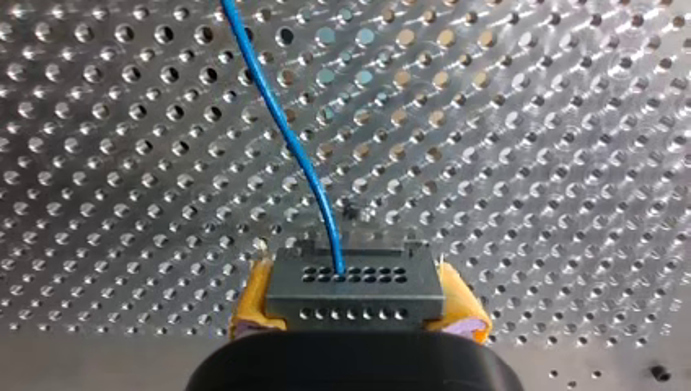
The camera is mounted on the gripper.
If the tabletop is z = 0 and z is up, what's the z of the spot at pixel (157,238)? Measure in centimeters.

It's 0.0 cm up.

